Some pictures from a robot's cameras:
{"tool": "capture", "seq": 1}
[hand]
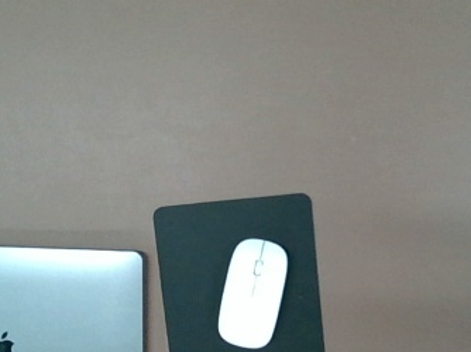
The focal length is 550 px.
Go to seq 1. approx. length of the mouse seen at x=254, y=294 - 0.113 m
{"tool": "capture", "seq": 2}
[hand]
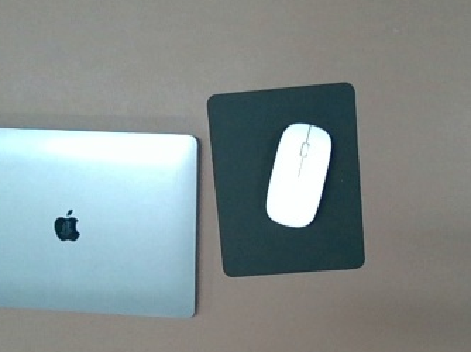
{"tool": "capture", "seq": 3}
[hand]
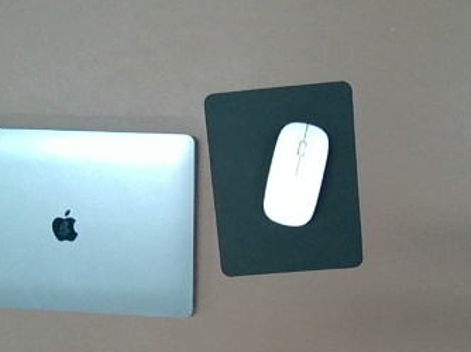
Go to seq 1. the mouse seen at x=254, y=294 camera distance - 0.547 m
